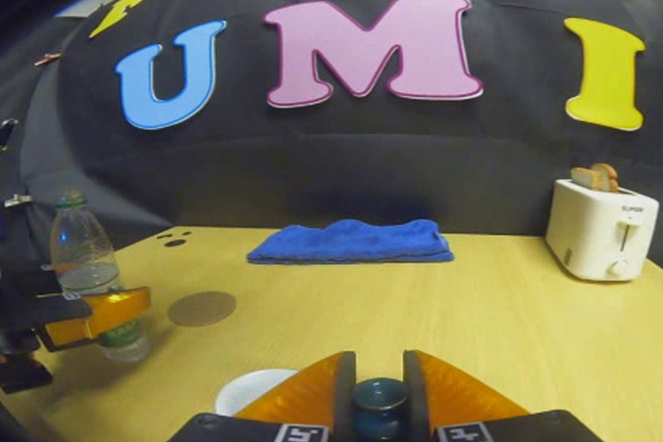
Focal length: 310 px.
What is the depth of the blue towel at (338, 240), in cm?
60.8
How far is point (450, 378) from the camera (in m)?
0.112
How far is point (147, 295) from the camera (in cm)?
26.2
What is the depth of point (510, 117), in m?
0.493
